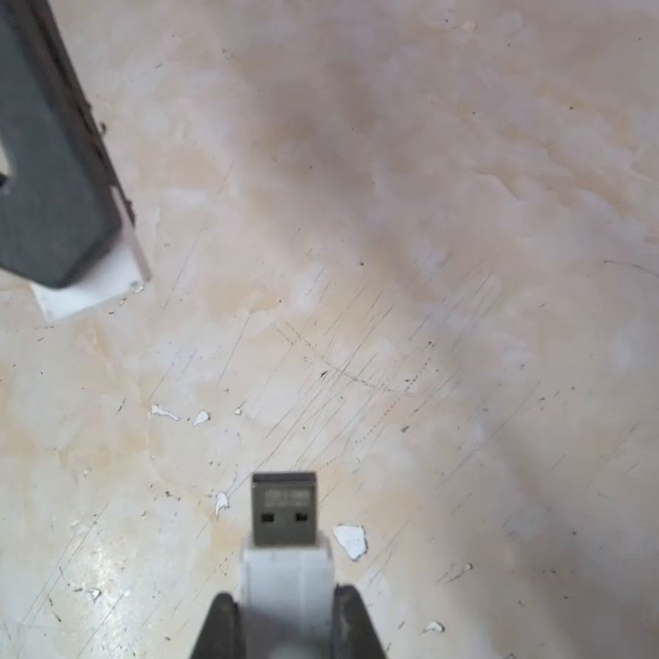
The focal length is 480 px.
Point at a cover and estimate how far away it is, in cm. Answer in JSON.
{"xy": [90, 294], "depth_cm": 7.9}
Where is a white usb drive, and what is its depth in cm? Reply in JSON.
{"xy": [283, 577], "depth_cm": 9.2}
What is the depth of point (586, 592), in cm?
17.3
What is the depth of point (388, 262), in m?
0.231
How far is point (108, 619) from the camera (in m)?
0.197
